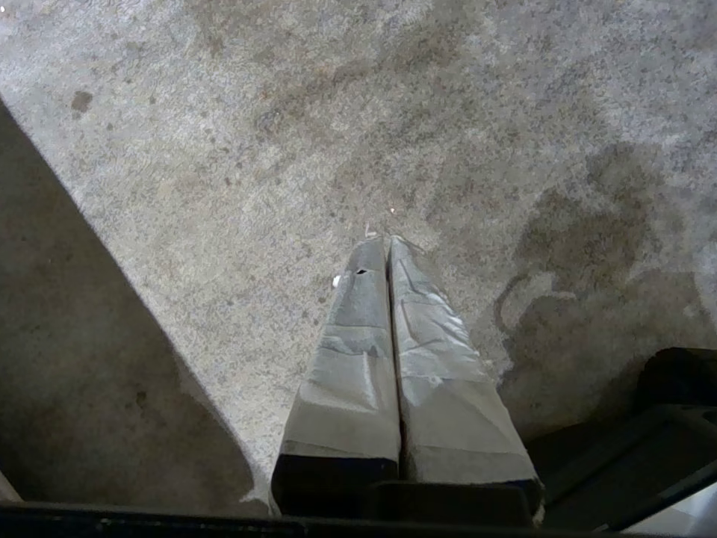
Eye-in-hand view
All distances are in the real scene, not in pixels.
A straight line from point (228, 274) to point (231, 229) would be 5cm long.
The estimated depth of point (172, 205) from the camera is 51cm.
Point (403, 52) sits 48cm from the camera.
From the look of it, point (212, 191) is 50cm from the camera.
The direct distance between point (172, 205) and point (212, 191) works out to 5cm.
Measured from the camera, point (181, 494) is 56cm away.
